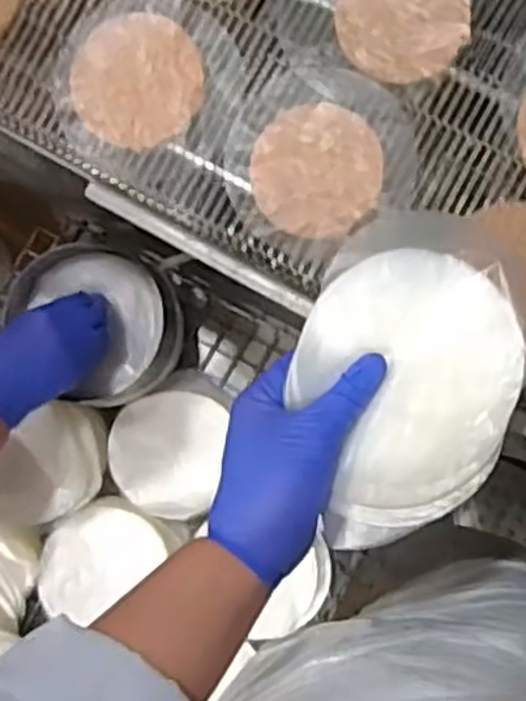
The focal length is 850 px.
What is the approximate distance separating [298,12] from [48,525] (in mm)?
543

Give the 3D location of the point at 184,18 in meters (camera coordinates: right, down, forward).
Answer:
(-0.051, -0.220, 0.556)

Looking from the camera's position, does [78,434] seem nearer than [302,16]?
No

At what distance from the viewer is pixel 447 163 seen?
52.7 centimetres

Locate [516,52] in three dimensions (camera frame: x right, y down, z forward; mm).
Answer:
(164, -193, 522)

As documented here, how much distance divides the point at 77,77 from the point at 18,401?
0.947 ft

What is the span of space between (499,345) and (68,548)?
1.835 ft

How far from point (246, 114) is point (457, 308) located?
201 millimetres

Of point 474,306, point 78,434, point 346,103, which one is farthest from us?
point 78,434

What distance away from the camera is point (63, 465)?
32.66 inches

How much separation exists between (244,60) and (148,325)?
332 millimetres

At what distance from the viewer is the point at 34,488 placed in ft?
2.726

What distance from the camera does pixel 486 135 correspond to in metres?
0.525

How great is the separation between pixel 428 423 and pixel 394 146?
0.619 feet

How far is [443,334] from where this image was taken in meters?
0.451

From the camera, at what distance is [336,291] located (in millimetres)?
456

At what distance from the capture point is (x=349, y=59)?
1.761 feet

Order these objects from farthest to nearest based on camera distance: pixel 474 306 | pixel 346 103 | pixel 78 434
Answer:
pixel 78 434 → pixel 346 103 → pixel 474 306

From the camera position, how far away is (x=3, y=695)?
1.278 ft

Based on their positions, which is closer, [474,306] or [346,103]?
[474,306]

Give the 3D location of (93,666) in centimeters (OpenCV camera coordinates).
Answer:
(-7.3, 13.8, 39.7)

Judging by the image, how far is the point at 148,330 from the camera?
0.820 meters

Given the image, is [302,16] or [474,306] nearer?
[474,306]
